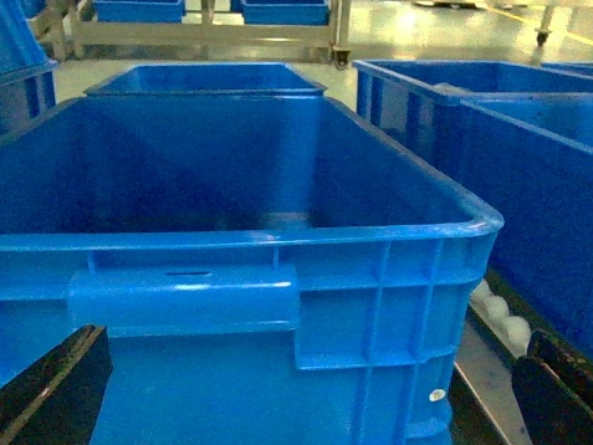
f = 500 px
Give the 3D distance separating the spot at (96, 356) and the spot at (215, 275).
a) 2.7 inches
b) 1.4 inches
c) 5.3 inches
c
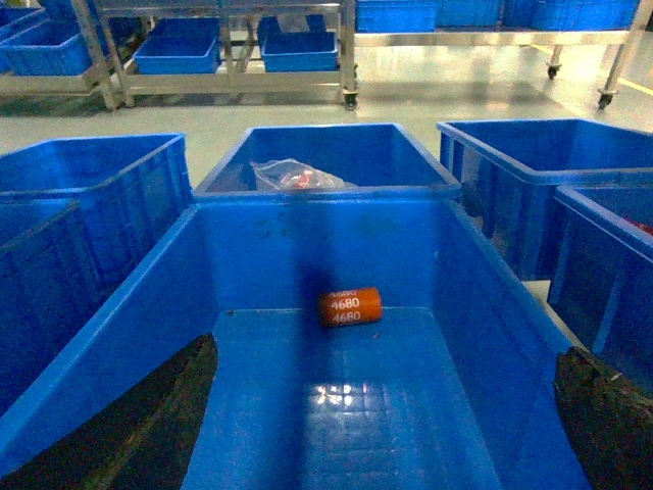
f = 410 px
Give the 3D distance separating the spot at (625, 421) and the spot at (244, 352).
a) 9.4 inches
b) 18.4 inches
b
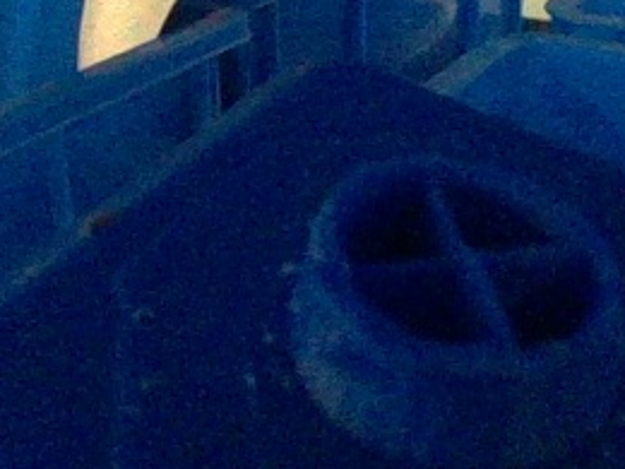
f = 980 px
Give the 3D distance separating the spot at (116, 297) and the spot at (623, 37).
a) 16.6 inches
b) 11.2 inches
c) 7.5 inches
a
